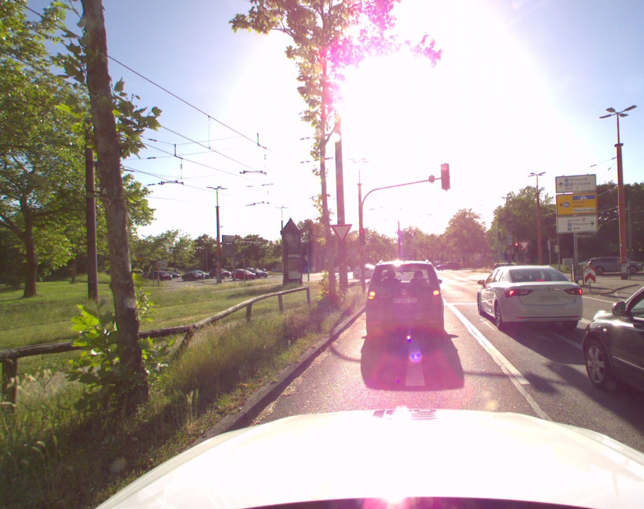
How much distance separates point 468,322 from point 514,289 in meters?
2.02

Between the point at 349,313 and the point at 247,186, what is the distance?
49.2 ft

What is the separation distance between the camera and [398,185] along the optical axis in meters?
17.4

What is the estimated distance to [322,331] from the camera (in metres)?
8.23

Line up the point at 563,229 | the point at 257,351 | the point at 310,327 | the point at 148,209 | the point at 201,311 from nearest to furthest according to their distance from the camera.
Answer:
the point at 257,351, the point at 310,327, the point at 201,311, the point at 563,229, the point at 148,209

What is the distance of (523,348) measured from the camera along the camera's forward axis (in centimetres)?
638

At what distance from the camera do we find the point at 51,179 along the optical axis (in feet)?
96.7

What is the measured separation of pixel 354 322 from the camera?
34.3 ft

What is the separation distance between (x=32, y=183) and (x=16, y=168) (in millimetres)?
6132

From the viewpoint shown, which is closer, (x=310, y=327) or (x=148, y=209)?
(x=310, y=327)

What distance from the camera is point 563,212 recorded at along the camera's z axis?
1987 cm

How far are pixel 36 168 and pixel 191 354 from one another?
88.8ft

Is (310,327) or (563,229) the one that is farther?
(563,229)

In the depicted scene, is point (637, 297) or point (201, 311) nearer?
point (637, 297)

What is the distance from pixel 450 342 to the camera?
721 centimetres

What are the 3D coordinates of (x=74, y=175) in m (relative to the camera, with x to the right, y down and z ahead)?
(-14.50, -4.68, 27.23)

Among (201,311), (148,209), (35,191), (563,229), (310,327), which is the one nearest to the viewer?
(310,327)

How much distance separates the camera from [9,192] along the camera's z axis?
27712 millimetres

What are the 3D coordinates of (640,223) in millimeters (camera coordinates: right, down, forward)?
(48136, -4680, 50521)

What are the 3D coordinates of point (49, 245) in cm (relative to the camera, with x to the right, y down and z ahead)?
(-1930, -62, 3305)

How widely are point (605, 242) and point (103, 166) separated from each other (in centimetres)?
7193

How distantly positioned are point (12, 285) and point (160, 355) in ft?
152

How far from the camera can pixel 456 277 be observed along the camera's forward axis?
130 feet
